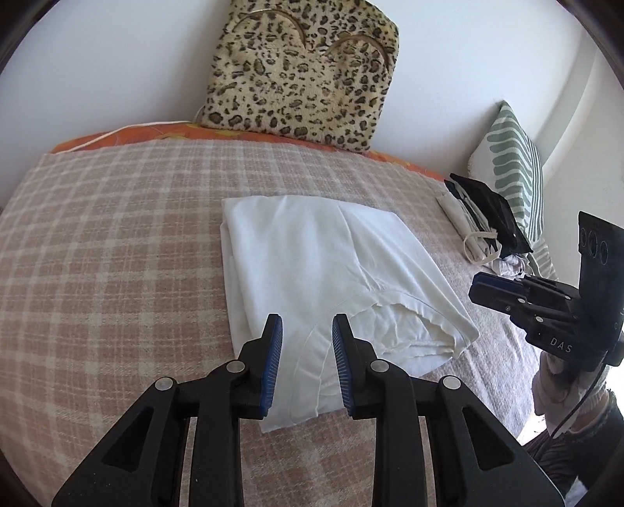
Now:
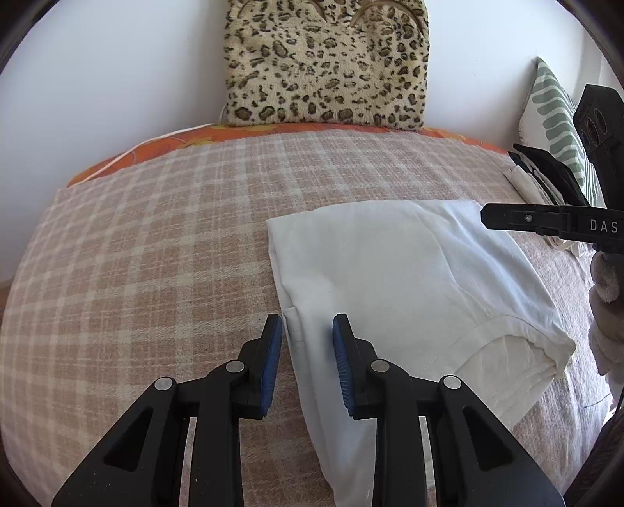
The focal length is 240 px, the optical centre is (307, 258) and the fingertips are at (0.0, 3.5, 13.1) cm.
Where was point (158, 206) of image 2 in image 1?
[137, 183]
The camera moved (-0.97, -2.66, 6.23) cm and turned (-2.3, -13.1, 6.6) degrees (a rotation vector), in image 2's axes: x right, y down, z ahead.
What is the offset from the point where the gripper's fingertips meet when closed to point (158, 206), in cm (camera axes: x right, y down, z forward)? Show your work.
In image 1: (137, 183)
Lens distortion: too large to triangulate
Estimated depth: about 20.2 cm
Right of the camera: about -14.9 cm
Down from the camera: about -5.2 cm
From the fingertips = (right, down, depth) - fingertips = (-14.9, -5.2, 20.2) - (0.0, 3.5, 13.1) = (-14.9, -8.7, 7.1) cm
Between the fingers? no
